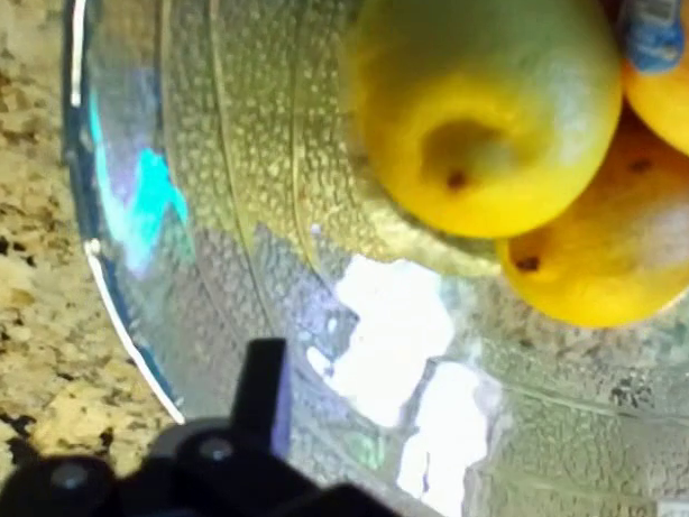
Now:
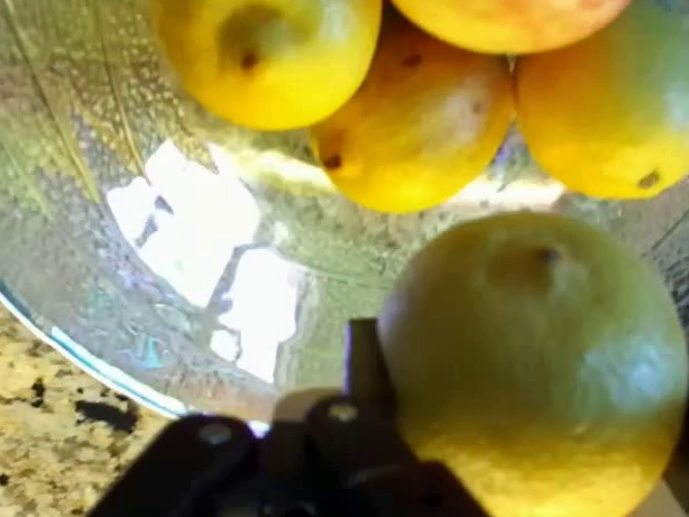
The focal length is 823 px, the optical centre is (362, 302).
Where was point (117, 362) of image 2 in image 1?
hidden
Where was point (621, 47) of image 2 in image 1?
out of view
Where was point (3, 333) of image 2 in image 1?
[83, 376]
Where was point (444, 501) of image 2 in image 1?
on the gripper
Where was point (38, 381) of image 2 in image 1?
[108, 431]
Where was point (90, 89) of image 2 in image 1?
[269, 146]
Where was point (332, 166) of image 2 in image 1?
[526, 268]
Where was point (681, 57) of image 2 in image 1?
out of view
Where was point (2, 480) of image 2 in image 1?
out of view
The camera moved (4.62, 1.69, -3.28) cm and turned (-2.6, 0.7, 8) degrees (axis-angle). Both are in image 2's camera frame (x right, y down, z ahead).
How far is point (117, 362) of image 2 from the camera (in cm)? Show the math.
Match in image 1: hidden, so can't triangulate
Depth by eye ≈ 24.3 cm
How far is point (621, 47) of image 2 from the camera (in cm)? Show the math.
Match in image 1: out of view, so can't triangulate
Depth by eye ≈ 23.5 cm
